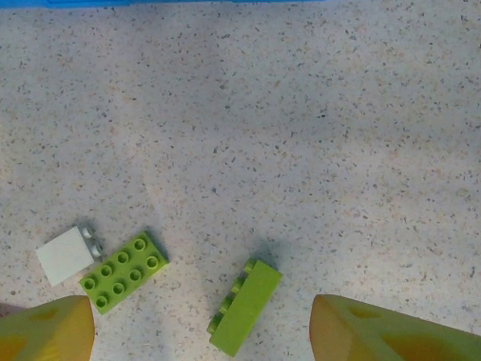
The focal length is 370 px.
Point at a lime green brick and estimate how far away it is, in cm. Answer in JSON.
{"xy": [241, 308], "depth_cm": 24.5}
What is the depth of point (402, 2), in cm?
29.5
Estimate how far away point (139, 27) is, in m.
0.32
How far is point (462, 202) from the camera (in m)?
0.27
